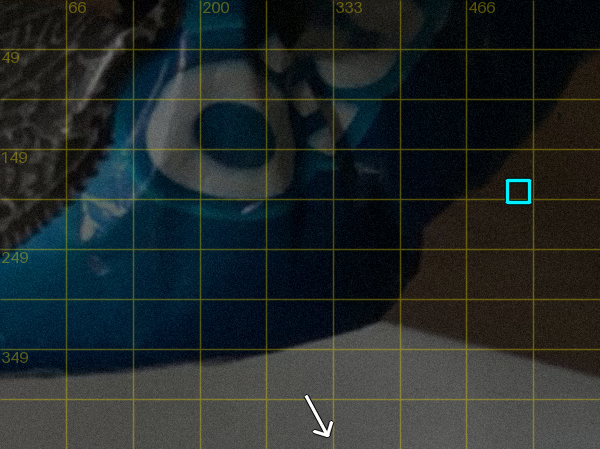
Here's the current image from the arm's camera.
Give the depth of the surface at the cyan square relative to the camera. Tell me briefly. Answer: The depth is 0.589 meters.
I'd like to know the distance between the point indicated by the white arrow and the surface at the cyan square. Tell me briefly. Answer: They're about 0.222 meters apart.
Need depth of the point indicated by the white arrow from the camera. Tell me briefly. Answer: The point indicated by the white arrow sits about 0.601 meters away.
